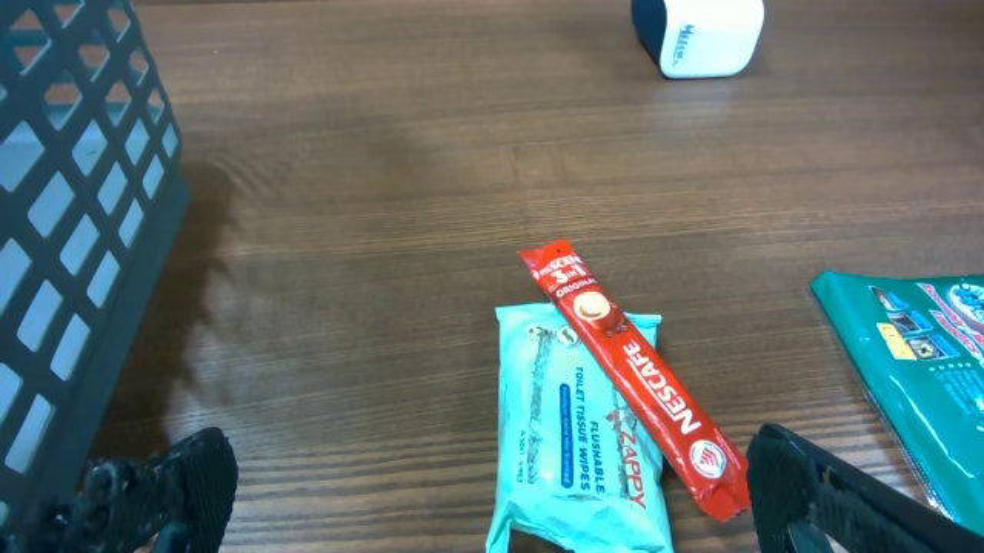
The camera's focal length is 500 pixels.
Tip to tip, the red stick packet seen at (709, 461) measures about 0.150 meters.
The camera is separated from the red stick packet seen at (709, 461) by 0.198 meters.
In camera coordinates, the mint wipes packet seen at (578, 493) has a depth of 0.189 meters.
